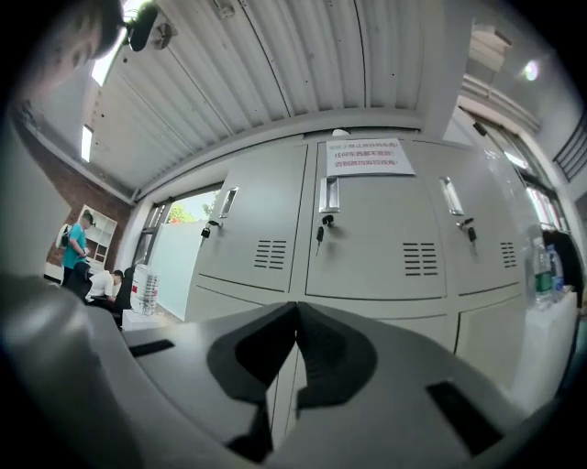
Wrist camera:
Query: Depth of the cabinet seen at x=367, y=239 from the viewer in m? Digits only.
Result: 0.239
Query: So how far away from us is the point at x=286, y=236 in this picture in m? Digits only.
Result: 0.289
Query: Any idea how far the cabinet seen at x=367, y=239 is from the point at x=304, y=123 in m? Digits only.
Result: 1.305
